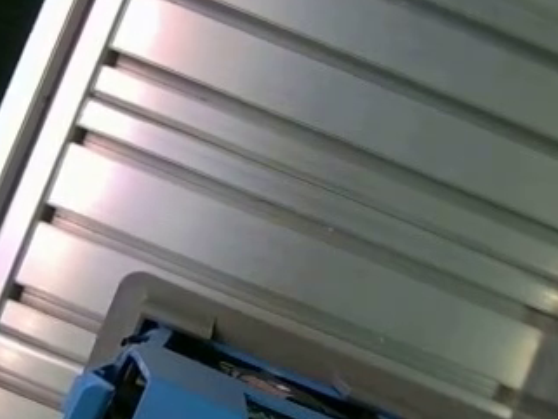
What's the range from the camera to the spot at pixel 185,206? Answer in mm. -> 322 mm
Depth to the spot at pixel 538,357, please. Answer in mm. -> 330 mm
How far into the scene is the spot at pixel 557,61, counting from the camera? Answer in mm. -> 341 mm
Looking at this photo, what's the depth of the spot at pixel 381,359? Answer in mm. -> 325 mm
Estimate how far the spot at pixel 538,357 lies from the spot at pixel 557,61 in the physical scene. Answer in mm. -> 143 mm
